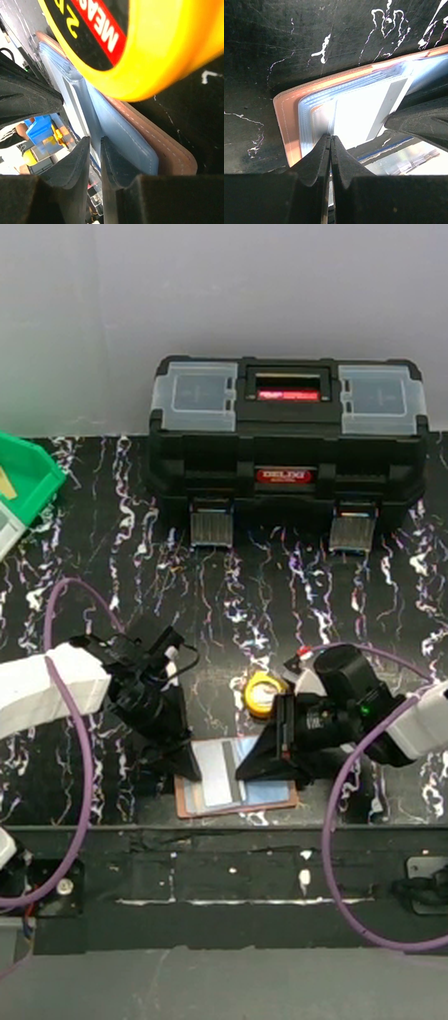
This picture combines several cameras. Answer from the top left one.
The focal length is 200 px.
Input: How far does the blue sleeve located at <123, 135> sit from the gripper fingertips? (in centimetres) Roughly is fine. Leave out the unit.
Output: 5
